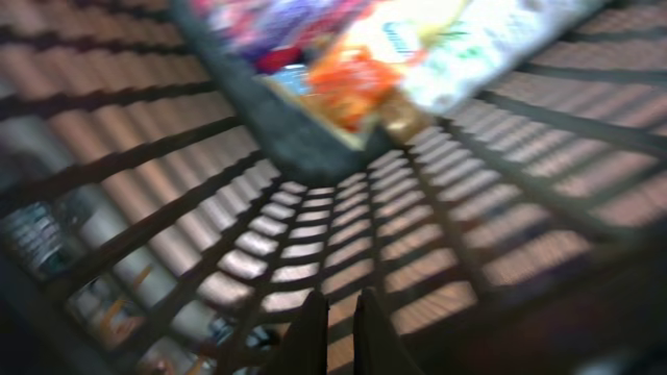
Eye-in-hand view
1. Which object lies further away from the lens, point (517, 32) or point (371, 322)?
point (517, 32)
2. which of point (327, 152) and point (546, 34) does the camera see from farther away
point (327, 152)
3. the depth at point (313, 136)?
roughly 30.7 centimetres
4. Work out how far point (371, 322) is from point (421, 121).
roughly 21.8 centimetres
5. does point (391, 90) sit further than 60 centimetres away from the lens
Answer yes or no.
no
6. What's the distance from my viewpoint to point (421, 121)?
roughly 26.5 centimetres
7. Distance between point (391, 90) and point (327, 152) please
roughly 8.3 centimetres
